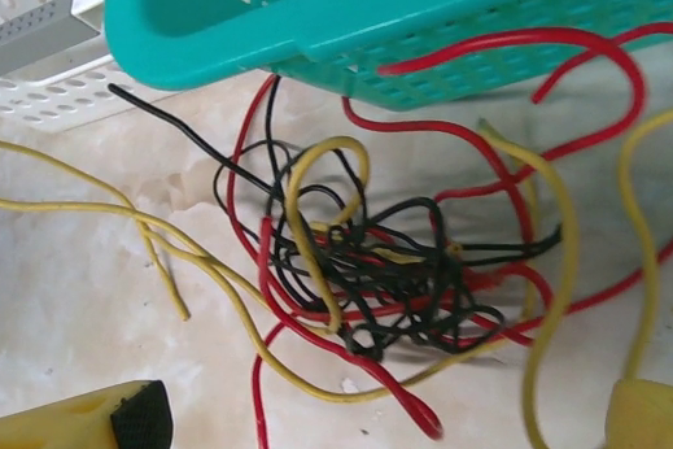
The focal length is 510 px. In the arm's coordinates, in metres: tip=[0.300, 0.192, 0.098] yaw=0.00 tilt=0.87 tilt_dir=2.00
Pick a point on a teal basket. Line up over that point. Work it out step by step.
Teal basket: pixel (361, 13)
Spot straight below the gripper: (503, 393)
Error right in the picture ~ 0.004 m
Error up in the picture ~ 0.071 m
Picture right, in the arm's axes = (cos(yaw), sin(yaw)) = (cos(0.00), sin(0.00)) = (1.000, 0.000)
Picture up, in the arm's axes = (-sin(yaw), cos(yaw)) = (0.000, 1.000)
Move = error right * picture right + error up * picture up = 0.004 * (1.000, 0.000) + 0.071 * (0.000, 1.000) = (0.004, 0.071) m
New position = tip + move = (0.300, 0.192) + (0.004, 0.071) = (0.304, 0.263) m
Length of the move = sqrt(0.004**2 + 0.071**2) = 0.071 m
Already lined up (within 0.02 m)? 0.071 >= 0.02, so no
